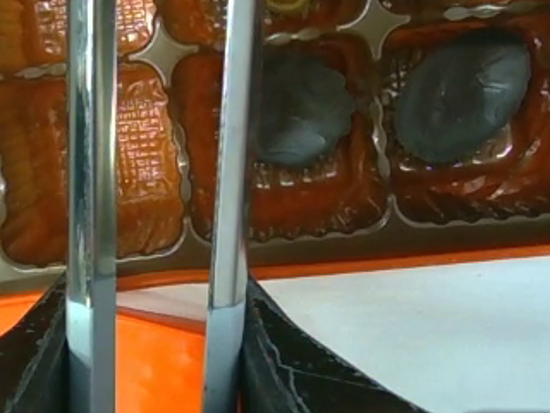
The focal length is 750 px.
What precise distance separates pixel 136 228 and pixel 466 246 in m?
0.073

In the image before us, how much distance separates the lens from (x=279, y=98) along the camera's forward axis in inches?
6.91

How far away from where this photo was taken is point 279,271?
0.505ft

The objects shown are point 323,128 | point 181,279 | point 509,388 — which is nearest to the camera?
point 181,279

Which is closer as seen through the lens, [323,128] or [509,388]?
[323,128]

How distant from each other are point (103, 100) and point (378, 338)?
0.138m

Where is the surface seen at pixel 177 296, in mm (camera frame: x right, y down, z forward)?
(-28, 26, 211)

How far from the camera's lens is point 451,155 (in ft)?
0.590

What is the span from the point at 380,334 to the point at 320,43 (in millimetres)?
90

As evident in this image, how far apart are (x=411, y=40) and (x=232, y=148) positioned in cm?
8.0

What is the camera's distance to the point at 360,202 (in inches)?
6.88

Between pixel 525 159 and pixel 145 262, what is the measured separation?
91mm

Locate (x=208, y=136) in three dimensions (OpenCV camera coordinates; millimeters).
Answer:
(-16, -16, 172)

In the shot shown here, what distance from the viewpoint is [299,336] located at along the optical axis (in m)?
0.108

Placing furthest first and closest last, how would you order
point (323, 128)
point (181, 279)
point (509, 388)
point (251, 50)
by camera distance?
1. point (509, 388)
2. point (323, 128)
3. point (181, 279)
4. point (251, 50)

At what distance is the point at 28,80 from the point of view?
160 millimetres

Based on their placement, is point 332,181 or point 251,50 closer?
point 251,50

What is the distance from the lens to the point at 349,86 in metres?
0.172

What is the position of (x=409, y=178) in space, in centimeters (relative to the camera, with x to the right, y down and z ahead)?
(3.1, -0.7, 18.0)

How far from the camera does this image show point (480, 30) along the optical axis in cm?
17.6

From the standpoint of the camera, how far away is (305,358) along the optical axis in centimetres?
9.8
